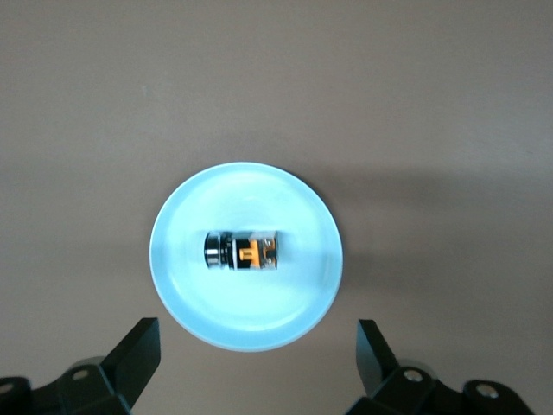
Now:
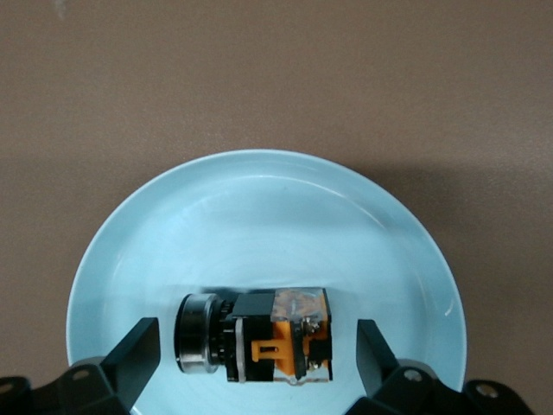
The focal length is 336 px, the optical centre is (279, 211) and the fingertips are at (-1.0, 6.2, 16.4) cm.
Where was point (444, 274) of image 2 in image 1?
[335, 231]
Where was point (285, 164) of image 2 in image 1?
[257, 169]
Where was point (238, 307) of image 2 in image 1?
[233, 235]
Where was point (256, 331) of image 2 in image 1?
[242, 245]
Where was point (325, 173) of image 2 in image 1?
[276, 174]
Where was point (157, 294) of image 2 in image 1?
[193, 234]
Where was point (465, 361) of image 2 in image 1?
[340, 275]
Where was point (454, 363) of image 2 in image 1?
[336, 272]
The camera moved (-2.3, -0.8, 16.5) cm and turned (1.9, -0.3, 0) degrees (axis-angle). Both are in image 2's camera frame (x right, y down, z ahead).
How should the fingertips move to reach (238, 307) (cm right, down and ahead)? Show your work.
Match in image 1: (233, 235)
Lens distortion: small
Corrected for the turn = (233, 235) rotated by (-1.9, 0.3, 0) degrees = (235, 246)
Shift in y = 246 − 307 = -61 px
Pixels from centre = 246 − 211 = 35 px
Depth = (focal length × move down − pixels from centre × move ahead) ÷ shift = (336 × (-0.8) − 35 × 16.5) ÷ (-61) = (-268.8 − 577.5) ÷ (-61) = -846.3 ÷ (-61) = 13.9 cm
Right of the camera = (x − centre x) × depth ÷ focal length = (238 − 279) × 13.9 ÷ 336 = -1.7 cm
Down from the camera = (y − centre y) × depth ÷ focal length = (307 − 211) × 13.9 ÷ 336 = 4.0 cm
Offset = (right, down, depth) − fingertips = (-1.7, 4.0, 13.9) − (-1.0, 6.2, 16.4) = (-0.7, -2.2, -2.5) cm
Is that point where the fingertips would close? no
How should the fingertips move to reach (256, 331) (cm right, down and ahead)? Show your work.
Match in image 1: (242, 245)
Lens distortion: small
Corrected for the turn = (242, 245) rotated by (-1.9, 0.3, 0) degrees = (244, 256)
Shift in y = 256 − 331 = -75 px
Pixels from centre = 256 − 211 = 45 px
Depth = (focal length × move down − pixels from centre × move ahead) ÷ shift = (336 × (-0.8) − 45 × 16.5) ÷ (-75) = (-268.8 − 742.5) ÷ (-75) = -1011.3 ÷ (-75) = 13.5 cm
Right of the camera = (x − centre x) × depth ÷ focal length = (256 − 279) × 13.5 ÷ 336 = -0.9 cm
Down from the camera = (y − centre y) × depth ÷ focal length = (331 − 211) × 13.5 ÷ 336 = 4.8 cm
Offset = (right, down, depth) − fingertips = (-0.9, 4.8, 13.5) − (-1.0, 6.2, 16.4) = (0.1, -1.4, -2.9) cm
Is that point where the fingertips would close? maybe
